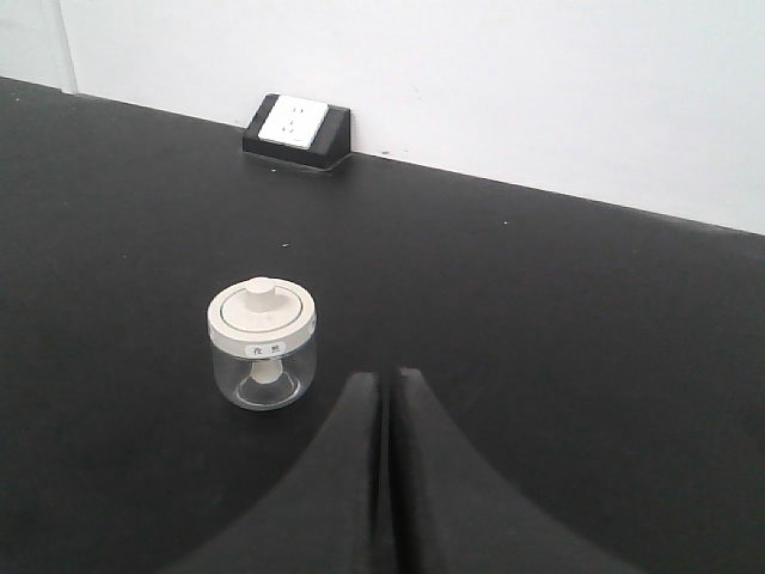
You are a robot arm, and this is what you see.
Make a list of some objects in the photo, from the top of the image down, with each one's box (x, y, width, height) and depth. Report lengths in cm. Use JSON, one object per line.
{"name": "black box", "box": [243, 93, 107, 77], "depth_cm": 87.3}
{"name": "clear jar with white lid", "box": [208, 277, 109, 133], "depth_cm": 42.3}

